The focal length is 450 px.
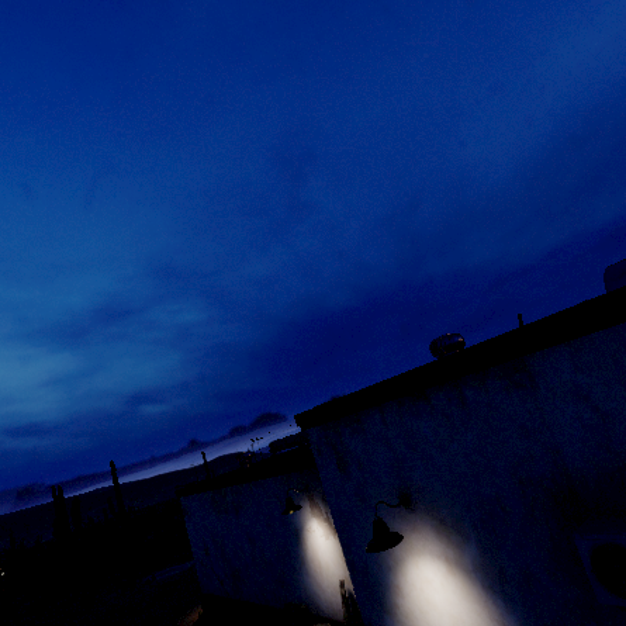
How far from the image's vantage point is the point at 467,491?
4.64 meters

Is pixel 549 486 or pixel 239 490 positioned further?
pixel 239 490

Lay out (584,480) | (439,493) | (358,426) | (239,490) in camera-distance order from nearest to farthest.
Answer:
(584,480) < (439,493) < (358,426) < (239,490)

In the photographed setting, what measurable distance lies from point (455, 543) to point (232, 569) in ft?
34.2

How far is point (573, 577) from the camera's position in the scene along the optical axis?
12.5ft

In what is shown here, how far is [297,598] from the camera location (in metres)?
10.5

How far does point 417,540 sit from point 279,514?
629cm

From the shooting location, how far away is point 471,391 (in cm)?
451

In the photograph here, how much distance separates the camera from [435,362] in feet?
15.6

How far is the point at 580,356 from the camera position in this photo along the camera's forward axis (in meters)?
3.63

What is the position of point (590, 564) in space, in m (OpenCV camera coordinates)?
(2.18, 1.99, 3.30)

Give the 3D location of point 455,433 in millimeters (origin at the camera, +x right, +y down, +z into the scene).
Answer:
(1549, 1319, 4716)

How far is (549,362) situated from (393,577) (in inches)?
144

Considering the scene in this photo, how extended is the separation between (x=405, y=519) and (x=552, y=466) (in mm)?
2155

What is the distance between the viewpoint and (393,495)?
5533 millimetres

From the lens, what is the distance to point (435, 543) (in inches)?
199

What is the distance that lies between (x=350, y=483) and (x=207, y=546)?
1045cm

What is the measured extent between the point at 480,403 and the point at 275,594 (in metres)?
9.69

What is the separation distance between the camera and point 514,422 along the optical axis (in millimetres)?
4160

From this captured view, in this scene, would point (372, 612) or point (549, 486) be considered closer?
point (549, 486)

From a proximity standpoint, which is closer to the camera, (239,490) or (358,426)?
(358,426)

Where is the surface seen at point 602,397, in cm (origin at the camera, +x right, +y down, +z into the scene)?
(241, 71, 352)

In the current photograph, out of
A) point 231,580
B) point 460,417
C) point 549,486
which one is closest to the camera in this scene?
point 549,486
